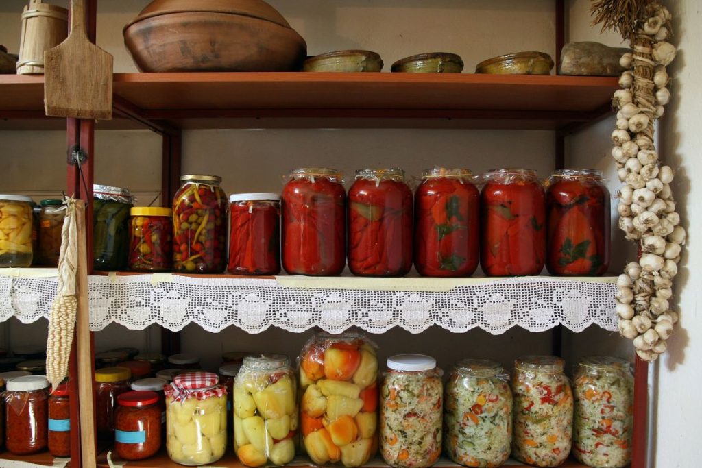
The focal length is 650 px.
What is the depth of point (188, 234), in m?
1.30
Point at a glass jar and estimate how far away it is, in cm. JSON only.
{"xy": [314, 223], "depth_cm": 124.8}
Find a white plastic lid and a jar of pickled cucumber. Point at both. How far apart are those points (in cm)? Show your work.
White plastic lid: at (254, 197), depth ≈ 128.8 cm
Jar of pickled cucumber: at (110, 227), depth ≈ 133.9 cm
Offset in the image plane ≈ 30.9 cm
Depth offset = 133.9 - 128.8 = 5.1 cm
Straight-line distance = √(offset in the image plane² + depth offset²) = √(30.9² + 5.1²) = 31.3 cm
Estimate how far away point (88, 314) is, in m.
1.24
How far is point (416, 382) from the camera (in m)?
1.27
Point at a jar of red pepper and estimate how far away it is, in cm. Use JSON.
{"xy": [446, 224], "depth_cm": 124.7}
